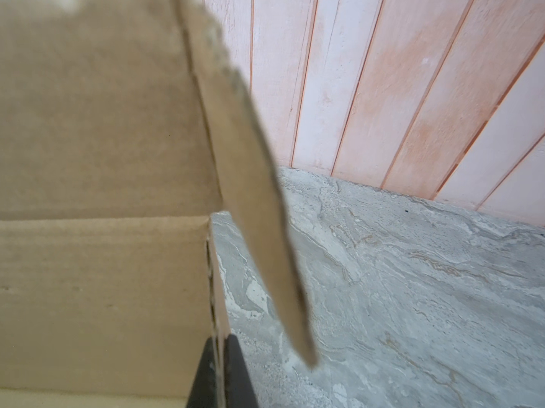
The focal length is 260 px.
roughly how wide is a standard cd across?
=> about 12 cm
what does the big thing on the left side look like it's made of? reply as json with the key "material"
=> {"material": "cardboard"}
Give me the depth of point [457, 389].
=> 266 millimetres.
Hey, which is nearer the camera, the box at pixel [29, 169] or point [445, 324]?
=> The box at pixel [29, 169].
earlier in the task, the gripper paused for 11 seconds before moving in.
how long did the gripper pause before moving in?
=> 11 seconds
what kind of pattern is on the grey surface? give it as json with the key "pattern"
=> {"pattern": "marble-like swirls and veins"}
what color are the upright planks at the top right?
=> they're a pale pinkish white with orangey-brown patches.
